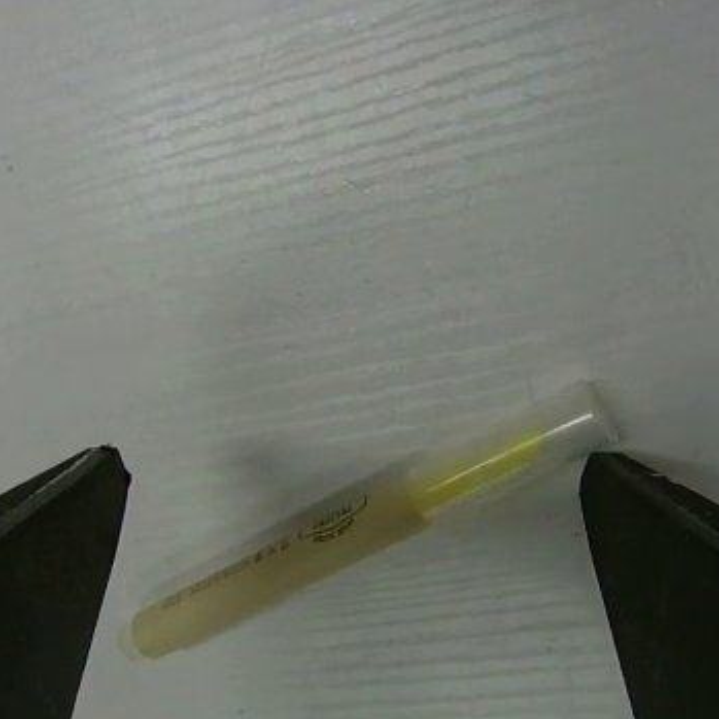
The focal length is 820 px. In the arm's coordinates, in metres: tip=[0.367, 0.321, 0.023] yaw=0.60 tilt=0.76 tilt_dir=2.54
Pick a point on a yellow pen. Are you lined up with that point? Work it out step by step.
Yellow pen: at (367, 516)
Going straight down, the gripper lands at: (375, 449)
Error right in the picture ~ -0.001 m
Error up in the picture ~ -0.014 m
Picture right, in the arm's axes = (cos(yaw), sin(yaw)) = (cos(0.60), sin(0.60)) = (0.825, 0.565)
Picture up, in the arm's axes = (-sin(yaw), cos(yaw)) = (-0.565, 0.825)
Move = error right * picture right + error up * picture up = -0.001 * (0.825, 0.565) + (-0.014) * (-0.565, 0.825) = (0.007, -0.012) m
New position = tip + move = (0.367, 0.321) + (0.007, -0.012) = (0.374, 0.309) m
Distance to move = sqrt(0.007**2 + (-0.012)**2) = 0.014 m
Lined up (within 0.02 m)? 0.014 < 0.02, so yes
